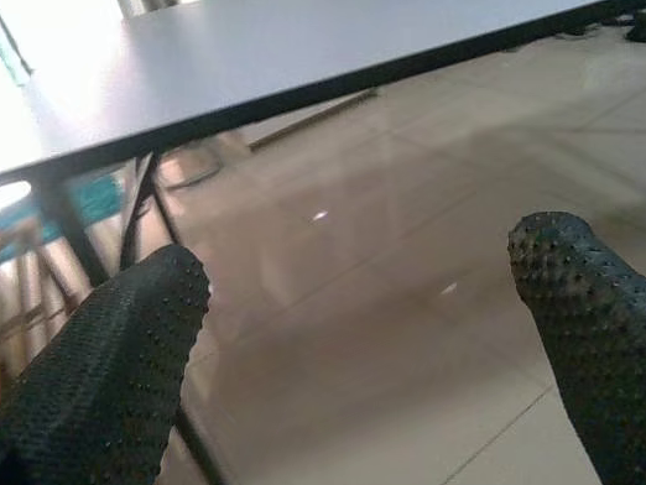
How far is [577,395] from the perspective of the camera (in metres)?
0.078

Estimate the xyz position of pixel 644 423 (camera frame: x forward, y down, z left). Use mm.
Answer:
(64, 23, -40)

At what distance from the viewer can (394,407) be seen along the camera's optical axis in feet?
2.890

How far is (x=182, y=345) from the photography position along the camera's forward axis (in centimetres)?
8.9

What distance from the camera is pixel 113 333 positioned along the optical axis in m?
0.068

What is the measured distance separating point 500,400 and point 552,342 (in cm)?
85.0

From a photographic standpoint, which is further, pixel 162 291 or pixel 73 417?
pixel 162 291

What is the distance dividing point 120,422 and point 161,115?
0.455 metres

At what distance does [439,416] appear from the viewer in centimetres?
85.6

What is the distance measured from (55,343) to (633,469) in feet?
0.254

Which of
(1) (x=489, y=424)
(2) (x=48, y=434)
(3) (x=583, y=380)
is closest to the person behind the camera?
(2) (x=48, y=434)

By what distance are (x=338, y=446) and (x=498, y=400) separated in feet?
0.917

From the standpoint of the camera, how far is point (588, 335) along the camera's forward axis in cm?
7.6

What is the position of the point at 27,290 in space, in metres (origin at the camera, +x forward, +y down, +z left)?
(0.749, 0.071, 0.440)

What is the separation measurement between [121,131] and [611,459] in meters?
0.472

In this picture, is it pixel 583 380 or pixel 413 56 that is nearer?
pixel 583 380

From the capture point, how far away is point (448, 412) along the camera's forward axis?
859mm

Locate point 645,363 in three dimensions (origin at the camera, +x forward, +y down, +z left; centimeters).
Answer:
(6.5, 1.6, -4.1)

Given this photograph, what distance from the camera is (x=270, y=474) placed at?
0.841 metres

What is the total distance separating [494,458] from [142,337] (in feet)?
2.764

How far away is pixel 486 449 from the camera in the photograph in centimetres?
80.7

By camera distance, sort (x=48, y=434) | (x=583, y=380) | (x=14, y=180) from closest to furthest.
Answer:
(x=48, y=434) → (x=583, y=380) → (x=14, y=180)

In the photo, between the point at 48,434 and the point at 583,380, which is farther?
the point at 583,380
